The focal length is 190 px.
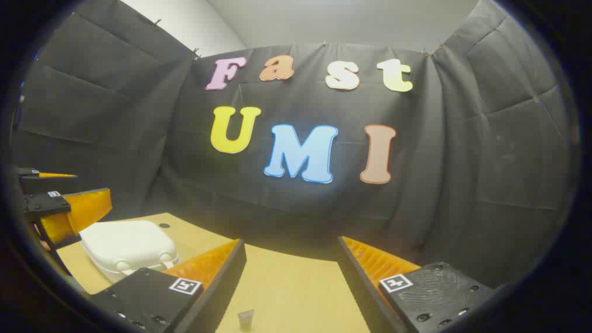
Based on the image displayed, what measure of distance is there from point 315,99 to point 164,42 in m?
1.572

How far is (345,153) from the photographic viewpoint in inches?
31.22

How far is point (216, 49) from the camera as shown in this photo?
201.6cm

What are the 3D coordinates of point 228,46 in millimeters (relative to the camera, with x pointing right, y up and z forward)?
(-1063, 2122, 2215)

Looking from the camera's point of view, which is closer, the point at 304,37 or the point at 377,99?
the point at 377,99

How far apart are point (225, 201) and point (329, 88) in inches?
33.49

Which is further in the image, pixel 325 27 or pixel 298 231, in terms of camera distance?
pixel 325 27

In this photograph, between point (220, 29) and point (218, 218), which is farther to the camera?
point (220, 29)

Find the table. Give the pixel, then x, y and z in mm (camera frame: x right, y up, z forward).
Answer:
[290, 296], at (-13, -428, 416)

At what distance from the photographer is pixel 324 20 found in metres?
1.731

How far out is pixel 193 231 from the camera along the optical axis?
73.5 centimetres

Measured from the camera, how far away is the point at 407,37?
1.535 metres

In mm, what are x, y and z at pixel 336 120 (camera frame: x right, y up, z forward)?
(190, 237, 822)

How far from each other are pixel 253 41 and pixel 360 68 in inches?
104.88

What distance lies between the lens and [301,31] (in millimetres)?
2054

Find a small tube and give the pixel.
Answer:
[246, 319]

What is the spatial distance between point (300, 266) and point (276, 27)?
3.152 metres

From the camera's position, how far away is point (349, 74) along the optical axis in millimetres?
827

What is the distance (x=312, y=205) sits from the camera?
0.801 metres
